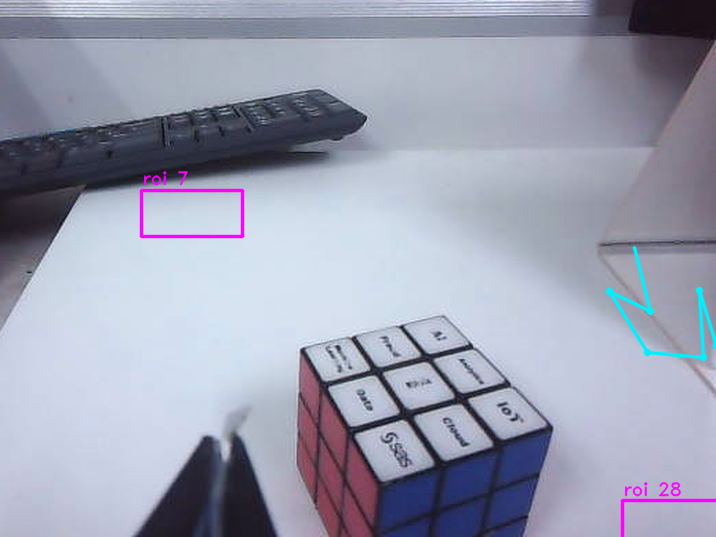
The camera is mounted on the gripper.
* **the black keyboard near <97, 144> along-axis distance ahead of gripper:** 15in.
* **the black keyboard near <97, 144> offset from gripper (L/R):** Left: 5in.
